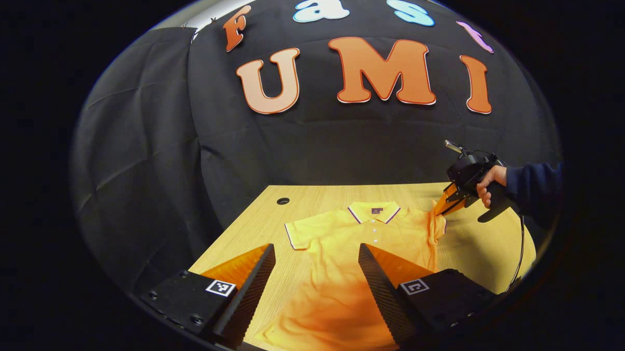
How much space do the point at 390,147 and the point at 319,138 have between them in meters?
0.282

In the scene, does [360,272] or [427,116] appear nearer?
[360,272]

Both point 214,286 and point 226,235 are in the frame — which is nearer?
point 214,286

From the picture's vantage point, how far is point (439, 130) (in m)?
0.468

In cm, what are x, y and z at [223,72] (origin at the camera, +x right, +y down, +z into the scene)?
(-42.5, -55.8, 55.2)

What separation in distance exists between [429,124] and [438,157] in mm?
164

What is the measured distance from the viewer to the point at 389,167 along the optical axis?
616 mm

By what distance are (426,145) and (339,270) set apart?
1.875 feet

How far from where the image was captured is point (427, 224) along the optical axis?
1.191 feet

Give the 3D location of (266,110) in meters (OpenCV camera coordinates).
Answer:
(-0.191, -0.305, 0.617)

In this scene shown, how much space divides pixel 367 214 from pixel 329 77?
54.0 centimetres

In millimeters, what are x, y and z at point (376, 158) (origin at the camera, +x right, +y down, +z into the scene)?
(251, -77, 616)

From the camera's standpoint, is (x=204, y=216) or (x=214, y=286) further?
(x=204, y=216)

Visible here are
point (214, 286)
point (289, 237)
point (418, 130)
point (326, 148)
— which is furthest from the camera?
point (326, 148)

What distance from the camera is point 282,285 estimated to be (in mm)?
287

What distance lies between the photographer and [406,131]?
1.705ft

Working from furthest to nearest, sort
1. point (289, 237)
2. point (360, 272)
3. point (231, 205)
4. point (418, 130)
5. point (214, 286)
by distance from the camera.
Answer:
point (231, 205) → point (418, 130) → point (289, 237) → point (360, 272) → point (214, 286)

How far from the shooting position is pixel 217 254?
385 mm

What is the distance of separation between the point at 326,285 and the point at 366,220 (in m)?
0.250

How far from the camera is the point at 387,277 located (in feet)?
0.271

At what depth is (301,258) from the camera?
36.5 cm

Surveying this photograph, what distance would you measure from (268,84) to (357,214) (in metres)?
0.643

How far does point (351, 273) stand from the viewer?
0.973ft
